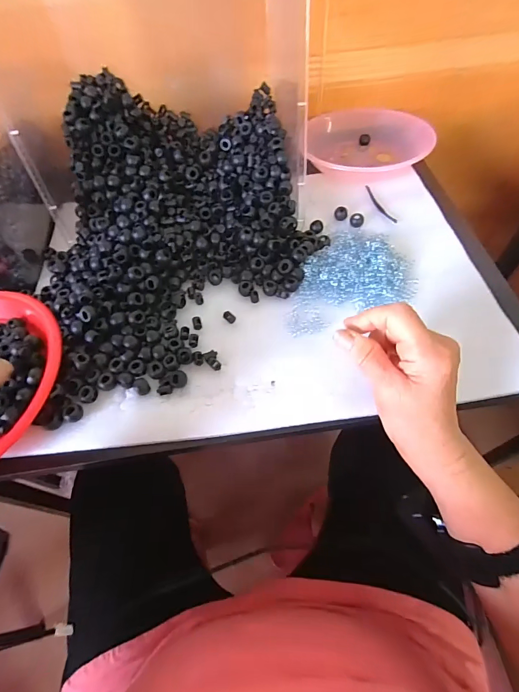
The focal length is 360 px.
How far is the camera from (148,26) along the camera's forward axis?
43.9 cm

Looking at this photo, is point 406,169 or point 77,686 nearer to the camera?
point 77,686

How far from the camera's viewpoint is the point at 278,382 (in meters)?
0.355

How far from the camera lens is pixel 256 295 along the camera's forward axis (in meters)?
0.404

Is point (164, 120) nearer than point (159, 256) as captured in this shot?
No

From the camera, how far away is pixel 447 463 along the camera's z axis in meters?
0.256

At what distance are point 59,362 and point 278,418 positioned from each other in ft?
0.726

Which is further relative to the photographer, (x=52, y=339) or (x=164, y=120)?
(x=164, y=120)

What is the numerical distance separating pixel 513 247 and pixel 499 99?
0.948 feet

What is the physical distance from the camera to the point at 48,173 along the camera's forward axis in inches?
21.44

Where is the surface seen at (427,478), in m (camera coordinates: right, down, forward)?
(0.128, 0.101, 0.273)

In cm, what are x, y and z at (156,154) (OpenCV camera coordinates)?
(-12.8, -23.8, 44.4)

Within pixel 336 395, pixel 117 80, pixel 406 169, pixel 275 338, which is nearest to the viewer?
pixel 336 395

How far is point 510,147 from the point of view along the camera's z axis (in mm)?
696

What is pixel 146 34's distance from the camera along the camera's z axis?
1.453 ft

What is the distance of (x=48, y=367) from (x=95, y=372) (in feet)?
0.137

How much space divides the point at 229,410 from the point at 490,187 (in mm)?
776

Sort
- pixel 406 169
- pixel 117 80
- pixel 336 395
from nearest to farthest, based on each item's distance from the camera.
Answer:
pixel 336 395
pixel 117 80
pixel 406 169

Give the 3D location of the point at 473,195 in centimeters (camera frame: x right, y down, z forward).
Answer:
(47.3, -33.1, 78.8)

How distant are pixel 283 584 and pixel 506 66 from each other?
89.0 cm

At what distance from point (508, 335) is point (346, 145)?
0.390 metres

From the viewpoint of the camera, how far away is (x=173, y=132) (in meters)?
0.471

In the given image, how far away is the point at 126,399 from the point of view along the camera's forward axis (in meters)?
0.357
